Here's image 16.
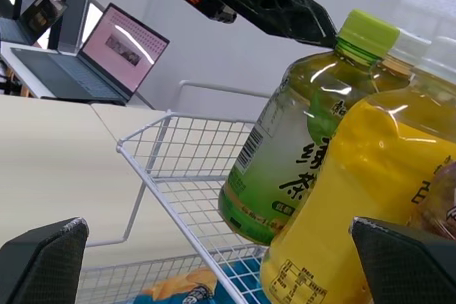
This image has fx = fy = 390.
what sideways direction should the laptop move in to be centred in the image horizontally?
right
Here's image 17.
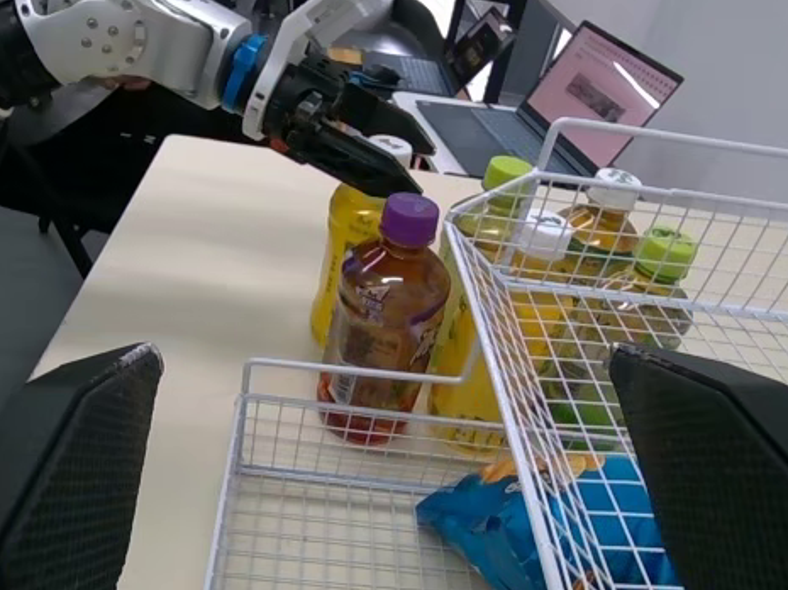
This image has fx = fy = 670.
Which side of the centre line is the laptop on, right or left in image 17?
right
